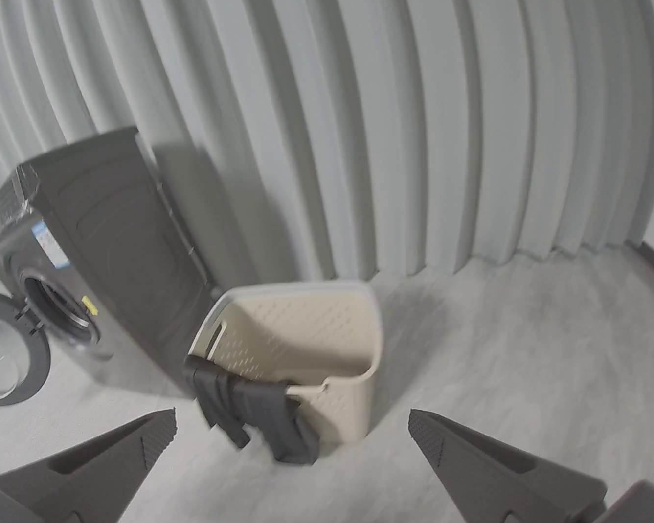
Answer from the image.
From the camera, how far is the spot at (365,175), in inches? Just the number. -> 34.7
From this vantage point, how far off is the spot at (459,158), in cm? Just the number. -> 80.3
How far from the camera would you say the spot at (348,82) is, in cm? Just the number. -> 71.2
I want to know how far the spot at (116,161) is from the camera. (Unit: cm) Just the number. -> 51.9
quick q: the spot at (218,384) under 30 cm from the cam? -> no
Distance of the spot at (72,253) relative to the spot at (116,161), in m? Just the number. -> 0.294
